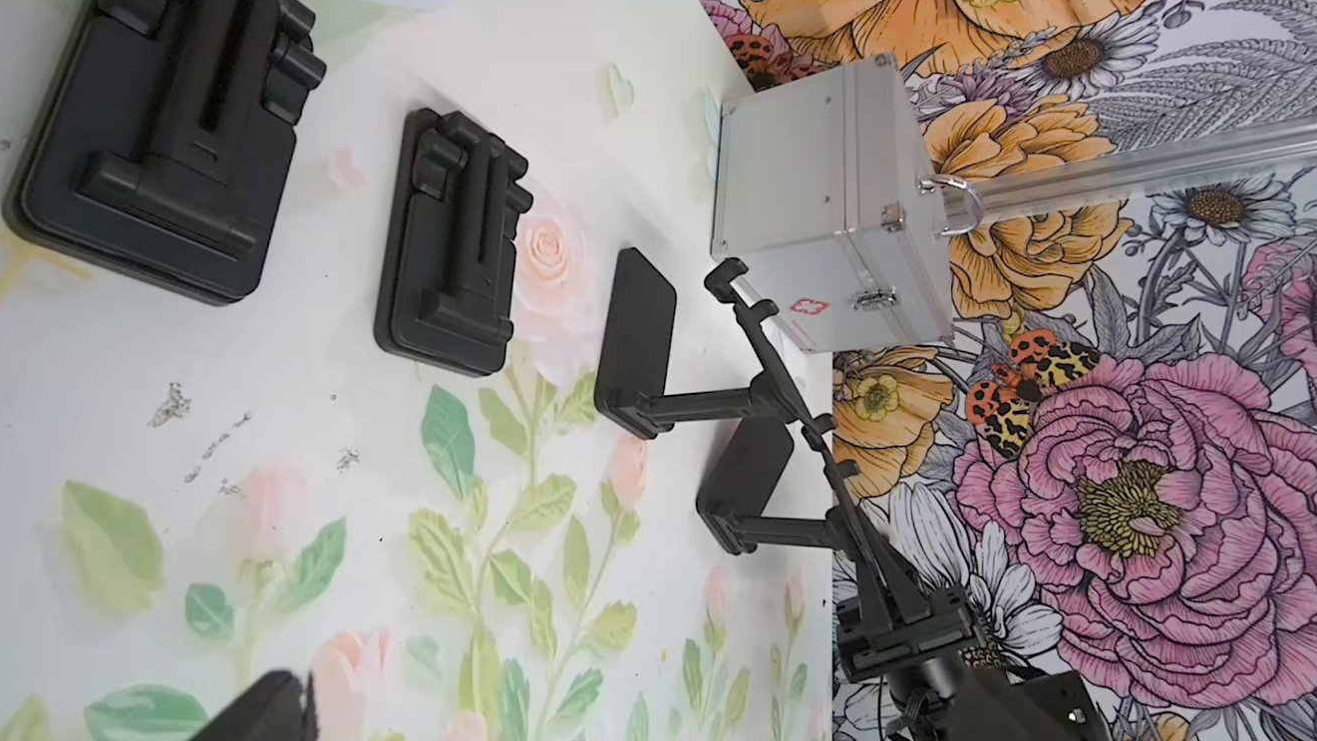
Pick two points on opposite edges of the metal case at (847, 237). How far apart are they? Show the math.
Actual size ≈ 27.5 cm
Edges: (796, 81), (883, 346)
Apparent size = √((883 − 796)² + (346 − 81)²) = 279 px
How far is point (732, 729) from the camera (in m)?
0.544
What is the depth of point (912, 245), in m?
0.553
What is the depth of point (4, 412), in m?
0.193
